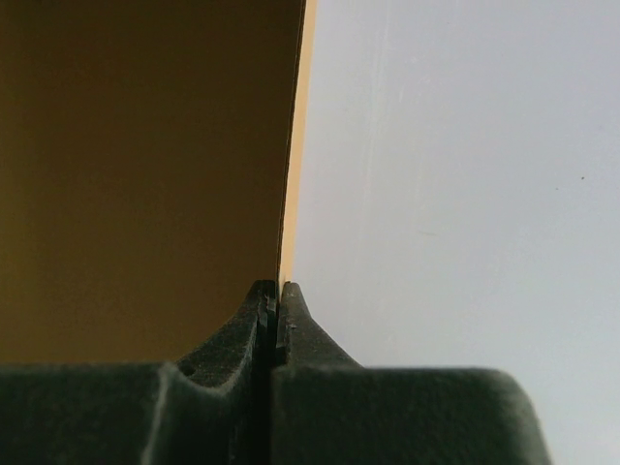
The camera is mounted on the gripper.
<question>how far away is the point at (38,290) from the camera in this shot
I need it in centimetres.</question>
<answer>Its depth is about 20.3 centimetres.</answer>
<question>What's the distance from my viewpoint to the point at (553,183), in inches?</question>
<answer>21.2 inches or so.</answer>
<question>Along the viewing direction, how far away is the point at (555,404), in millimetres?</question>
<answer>It's 608 millimetres away.</answer>
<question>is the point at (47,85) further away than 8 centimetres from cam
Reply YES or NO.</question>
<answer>YES</answer>
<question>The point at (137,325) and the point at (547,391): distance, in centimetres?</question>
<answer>Best guess: 61.4 centimetres.</answer>
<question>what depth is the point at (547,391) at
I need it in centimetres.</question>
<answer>Its depth is about 60.5 centimetres.</answer>
